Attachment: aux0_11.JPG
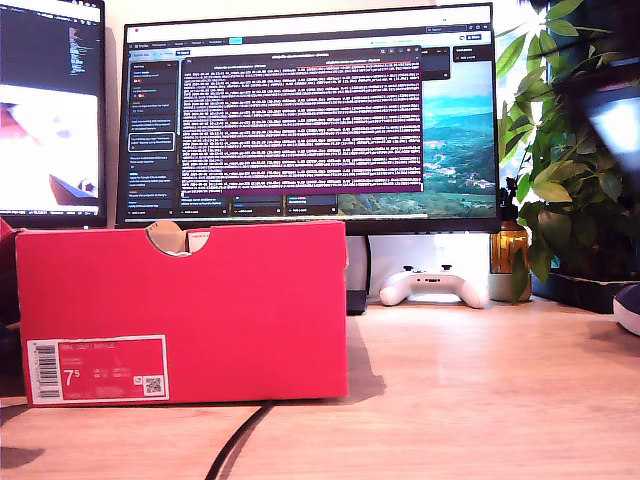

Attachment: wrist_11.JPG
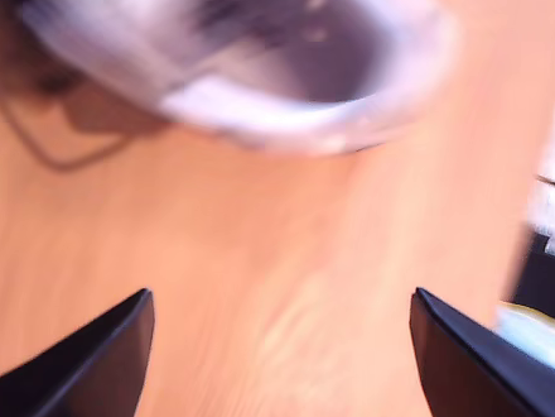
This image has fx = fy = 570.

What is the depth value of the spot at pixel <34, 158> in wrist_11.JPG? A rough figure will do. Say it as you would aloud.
two hundred seventy-nine millimetres
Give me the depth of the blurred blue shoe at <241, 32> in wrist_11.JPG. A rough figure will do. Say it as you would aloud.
two hundred fifty-seven millimetres
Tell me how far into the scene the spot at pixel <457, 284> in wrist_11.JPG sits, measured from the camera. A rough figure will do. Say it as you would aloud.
two hundred seventy-nine millimetres
